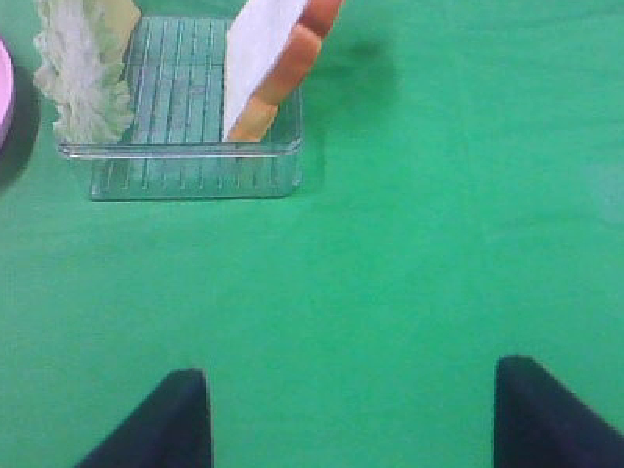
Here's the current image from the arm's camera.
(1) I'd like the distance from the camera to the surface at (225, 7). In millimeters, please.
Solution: 569 millimeters
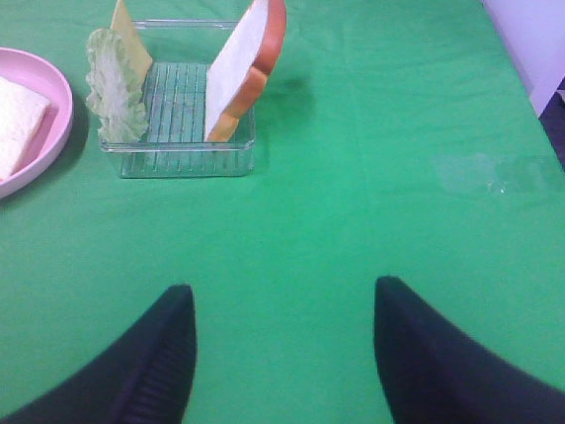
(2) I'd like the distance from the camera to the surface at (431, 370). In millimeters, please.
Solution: 86 millimeters
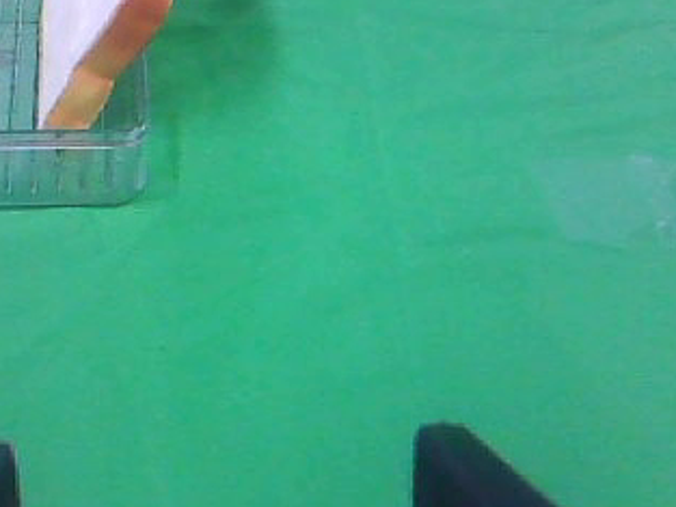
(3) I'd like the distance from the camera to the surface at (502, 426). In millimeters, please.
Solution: 416 millimeters
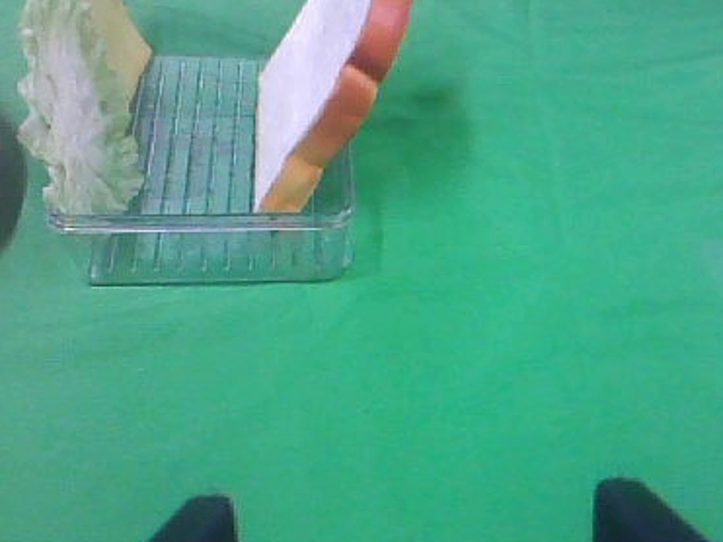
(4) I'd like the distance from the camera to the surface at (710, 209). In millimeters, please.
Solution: 503 millimeters
